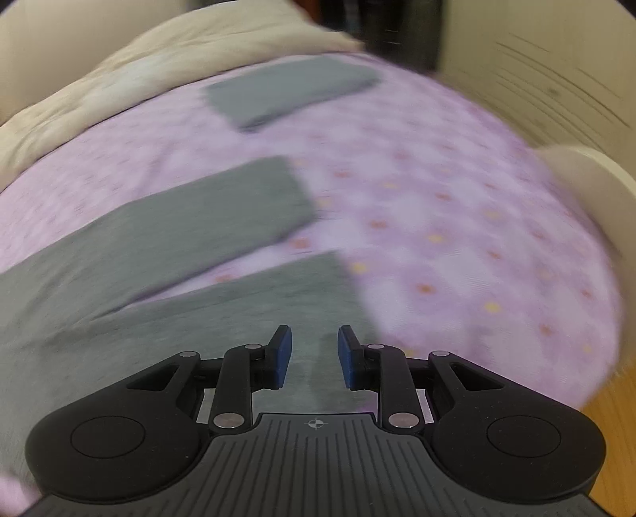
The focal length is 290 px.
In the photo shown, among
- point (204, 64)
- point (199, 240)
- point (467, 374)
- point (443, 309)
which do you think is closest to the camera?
point (467, 374)

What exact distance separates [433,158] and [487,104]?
1392mm

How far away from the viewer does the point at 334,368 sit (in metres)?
0.178

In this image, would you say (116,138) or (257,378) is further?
(116,138)

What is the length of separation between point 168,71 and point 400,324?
31.02 inches

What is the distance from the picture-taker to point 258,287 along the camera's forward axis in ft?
0.712

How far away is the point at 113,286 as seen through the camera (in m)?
0.235

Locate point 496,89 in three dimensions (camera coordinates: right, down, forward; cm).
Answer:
(92.8, -92.5, 109.6)

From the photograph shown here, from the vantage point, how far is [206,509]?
33mm

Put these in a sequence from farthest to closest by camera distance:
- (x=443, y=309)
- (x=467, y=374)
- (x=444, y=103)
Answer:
1. (x=444, y=103)
2. (x=443, y=309)
3. (x=467, y=374)

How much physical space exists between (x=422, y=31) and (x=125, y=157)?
2.108 m

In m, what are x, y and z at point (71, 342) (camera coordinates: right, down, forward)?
(-0.226, 0.067, 0.198)

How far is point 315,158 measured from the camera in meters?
0.321

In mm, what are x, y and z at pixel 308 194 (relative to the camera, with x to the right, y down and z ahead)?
(-7, -74, 285)

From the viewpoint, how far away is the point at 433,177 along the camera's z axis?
292mm

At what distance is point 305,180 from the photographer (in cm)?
29.8

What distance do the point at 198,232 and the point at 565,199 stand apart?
424 millimetres

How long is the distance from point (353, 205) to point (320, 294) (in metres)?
0.104

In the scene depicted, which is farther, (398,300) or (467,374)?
(398,300)

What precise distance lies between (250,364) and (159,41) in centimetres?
120.1

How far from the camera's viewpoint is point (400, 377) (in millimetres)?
77

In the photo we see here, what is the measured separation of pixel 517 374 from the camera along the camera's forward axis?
0.544 ft

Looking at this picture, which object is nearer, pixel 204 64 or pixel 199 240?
pixel 199 240
